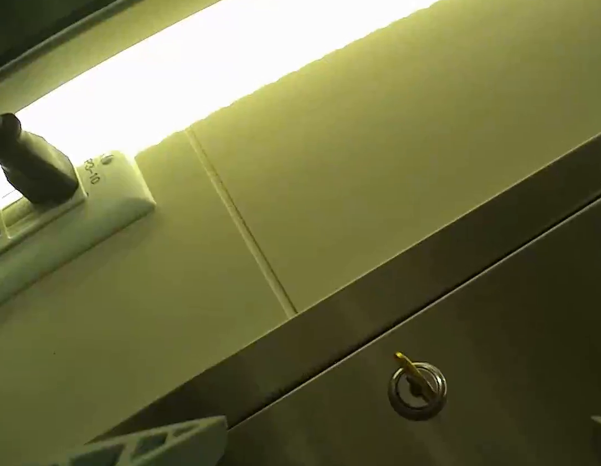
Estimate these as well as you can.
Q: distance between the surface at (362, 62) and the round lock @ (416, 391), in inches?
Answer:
7 in
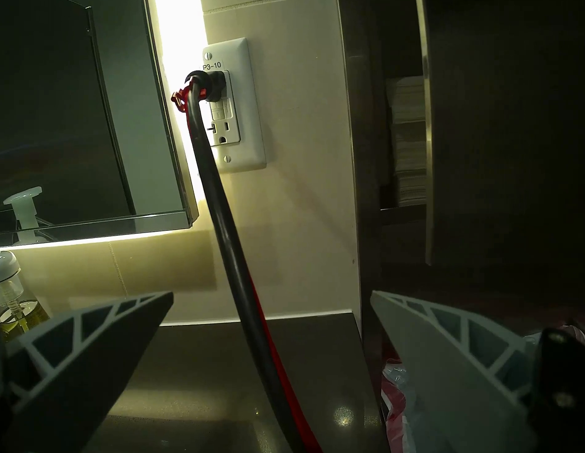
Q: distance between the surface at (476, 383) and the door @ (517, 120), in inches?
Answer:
13 in
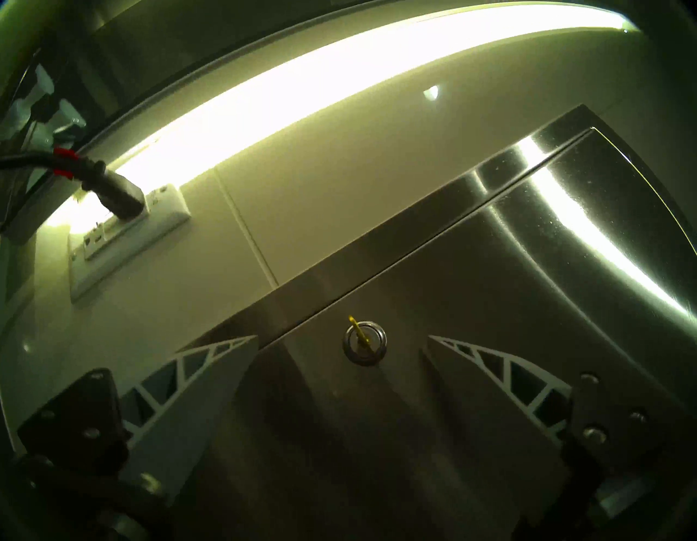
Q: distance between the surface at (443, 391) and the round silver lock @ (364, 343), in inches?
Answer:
2 in
